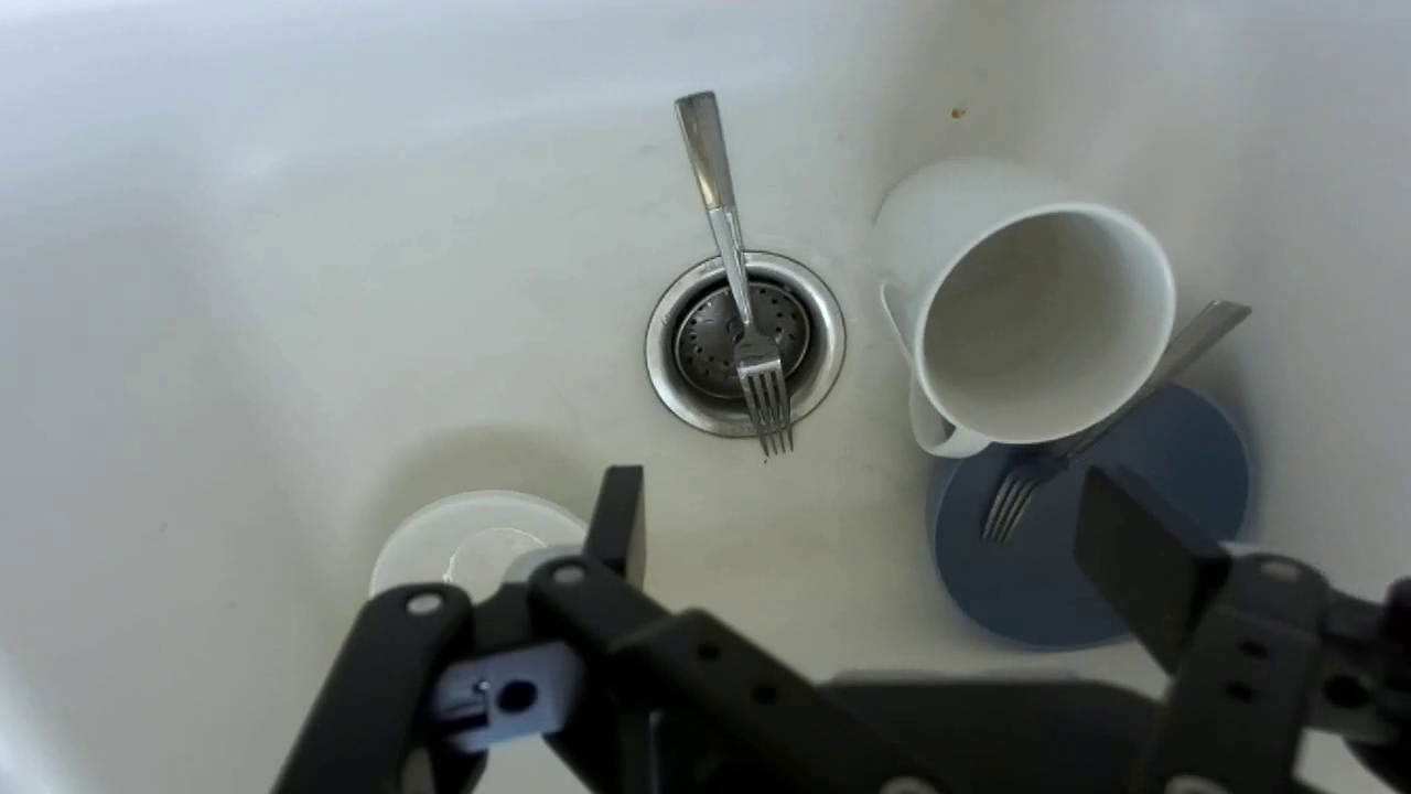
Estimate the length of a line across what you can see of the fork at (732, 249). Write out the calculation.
Actual size ≈ 20.6 cm
Endpoints: (696, 94), (779, 453)
Apparent size = √((779 - 696)² + (453 - 94)²) = 368 px
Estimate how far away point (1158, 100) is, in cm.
40.3
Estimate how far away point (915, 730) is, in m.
0.087
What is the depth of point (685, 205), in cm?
41.2
